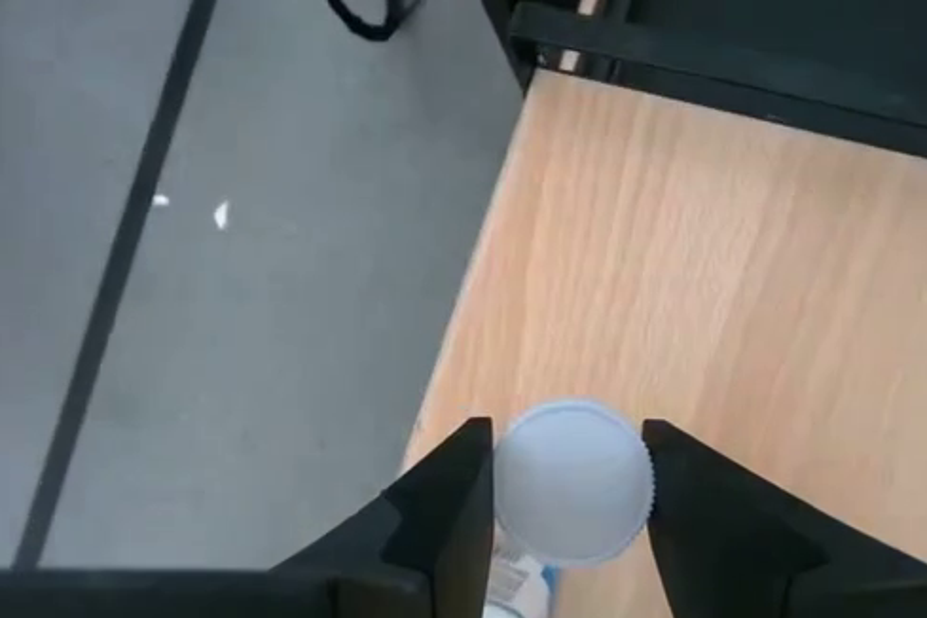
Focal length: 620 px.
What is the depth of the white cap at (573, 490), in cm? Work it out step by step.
Physical span ≈ 2.4 cm
Edges: (573, 400), (573, 565)
Span in the image = 565 − 400 = 165 px
Distance from the camera = focal length × physical span ÷ span in the image = 620 × 2.4 ÷ 165 = 9.0 cm
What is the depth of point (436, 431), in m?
0.209
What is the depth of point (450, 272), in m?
1.212
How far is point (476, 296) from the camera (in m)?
0.210
